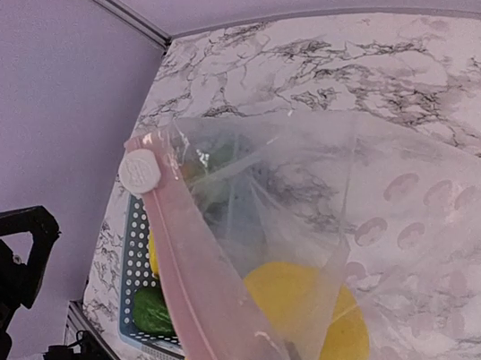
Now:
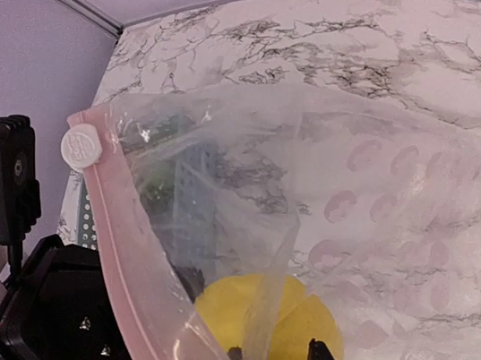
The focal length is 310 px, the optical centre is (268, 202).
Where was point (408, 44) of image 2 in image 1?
[456, 70]
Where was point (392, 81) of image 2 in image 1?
[441, 107]
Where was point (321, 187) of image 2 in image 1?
[370, 209]
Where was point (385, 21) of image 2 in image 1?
[434, 45]
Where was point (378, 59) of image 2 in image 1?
[427, 84]
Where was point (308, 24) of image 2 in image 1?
[359, 46]
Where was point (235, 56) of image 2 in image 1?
[286, 75]
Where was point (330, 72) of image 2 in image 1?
[381, 95]
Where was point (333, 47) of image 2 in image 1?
[384, 70]
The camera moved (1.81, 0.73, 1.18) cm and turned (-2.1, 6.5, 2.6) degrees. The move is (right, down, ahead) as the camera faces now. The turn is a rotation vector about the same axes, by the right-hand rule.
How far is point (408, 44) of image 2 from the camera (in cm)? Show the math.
Same point in image 1: (456, 70)
Lens distortion: too large to triangulate
Depth by eye ~ 31.3 cm
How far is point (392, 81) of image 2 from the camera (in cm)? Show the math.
Same point in image 1: (441, 107)
Lens distortion: too large to triangulate
Depth by eye ~ 31.6 cm
